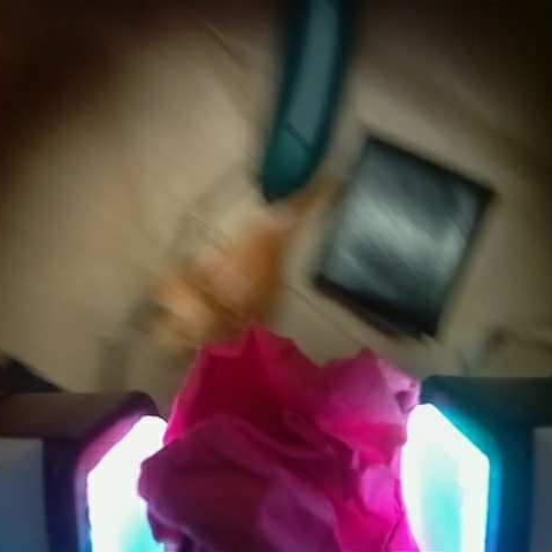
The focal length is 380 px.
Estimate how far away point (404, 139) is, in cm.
12.1
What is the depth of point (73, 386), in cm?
14.2
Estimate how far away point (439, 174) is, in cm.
10.8
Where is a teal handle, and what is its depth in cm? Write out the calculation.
Location: (303, 98)
Edge pixels: (277, 95), (337, 105)
Span in pixels = sqrt((337 - 277)^2 + (105 - 95)^2) = 61 px
Actual span ≈ 1.9 cm
Depth = focal length * actual span / span in pixels = 380 * 1.9 / 61 = 11.8 cm
